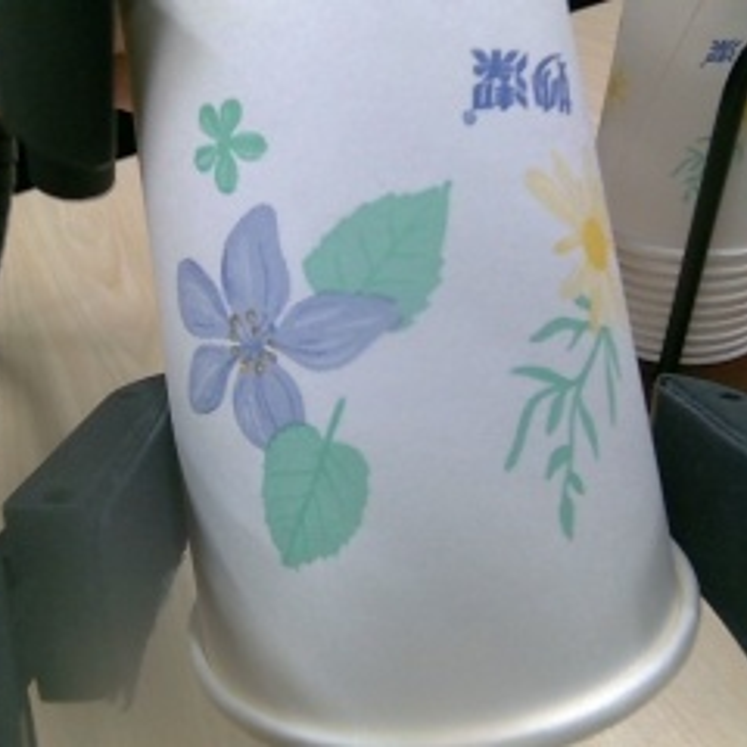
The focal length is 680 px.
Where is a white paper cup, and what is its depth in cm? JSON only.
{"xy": [449, 596], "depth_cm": 6.8}
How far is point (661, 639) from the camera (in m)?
0.076
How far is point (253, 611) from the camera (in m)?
0.075
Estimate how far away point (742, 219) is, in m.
0.198
